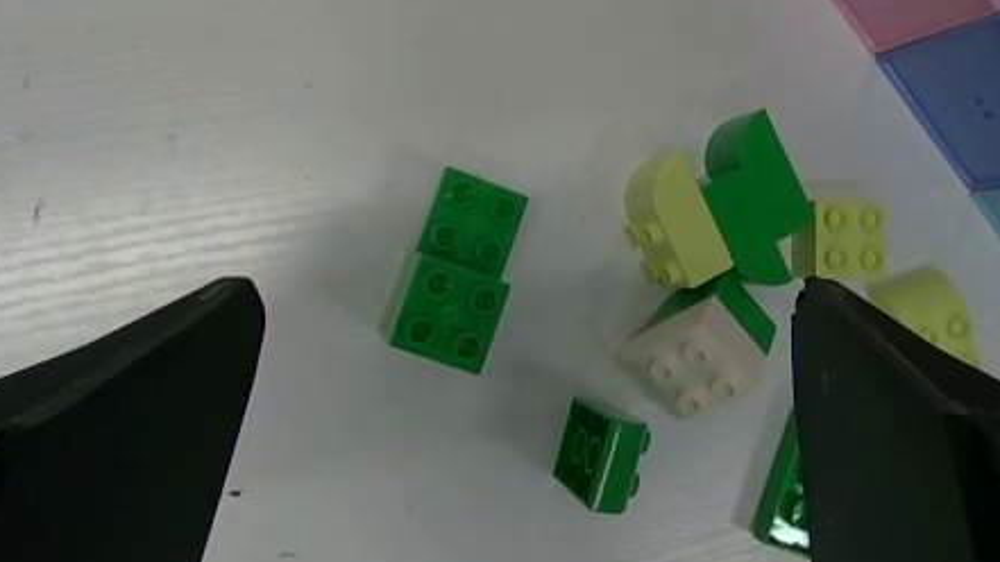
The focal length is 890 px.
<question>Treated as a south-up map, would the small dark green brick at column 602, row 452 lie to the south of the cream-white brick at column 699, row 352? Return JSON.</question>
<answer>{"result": "no"}</answer>
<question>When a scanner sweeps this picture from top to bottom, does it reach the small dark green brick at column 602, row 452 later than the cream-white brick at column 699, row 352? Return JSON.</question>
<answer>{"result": "yes"}</answer>
